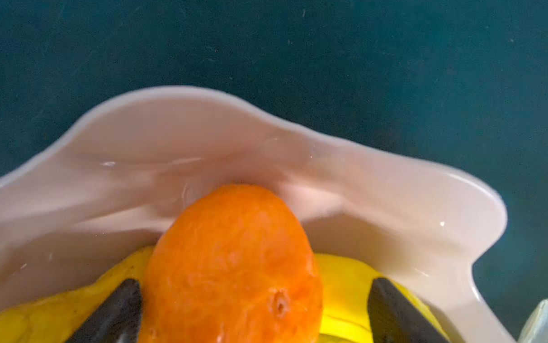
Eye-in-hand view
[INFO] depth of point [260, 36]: 0.127 m
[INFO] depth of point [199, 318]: 0.087 m
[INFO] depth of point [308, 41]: 0.132 m
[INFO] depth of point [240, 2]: 0.120 m
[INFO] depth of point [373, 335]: 0.108 m
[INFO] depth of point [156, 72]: 0.122 m
